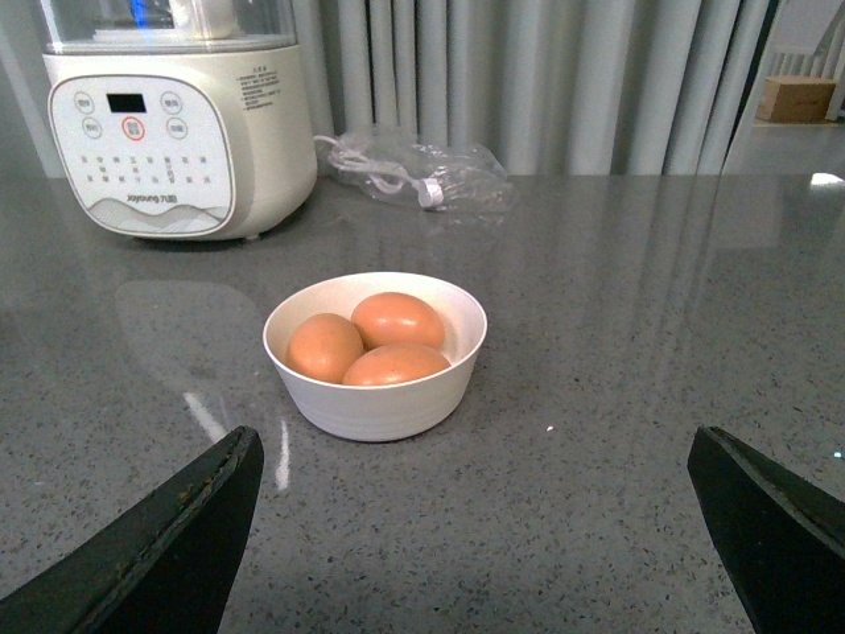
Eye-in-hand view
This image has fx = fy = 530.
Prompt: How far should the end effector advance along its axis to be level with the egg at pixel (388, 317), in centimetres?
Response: 18.5cm or so.

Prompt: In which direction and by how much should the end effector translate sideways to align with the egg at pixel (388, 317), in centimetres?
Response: From here, 2.8cm left.

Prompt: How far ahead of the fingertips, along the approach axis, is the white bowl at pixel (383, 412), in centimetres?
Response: Around 11.4cm to go.

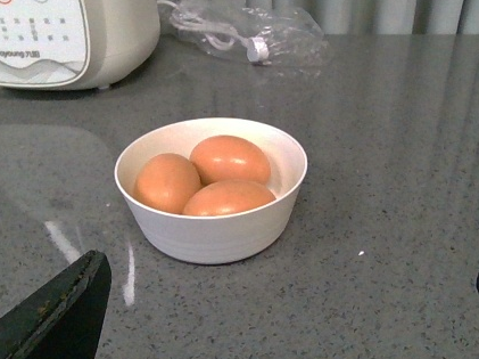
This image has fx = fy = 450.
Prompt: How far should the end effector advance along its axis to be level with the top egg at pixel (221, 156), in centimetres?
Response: 18.5cm or so.

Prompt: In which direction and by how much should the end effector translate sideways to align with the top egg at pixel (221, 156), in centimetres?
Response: From here, 2.7cm left.

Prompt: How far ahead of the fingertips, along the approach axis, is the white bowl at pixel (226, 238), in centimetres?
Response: Around 11.6cm to go.

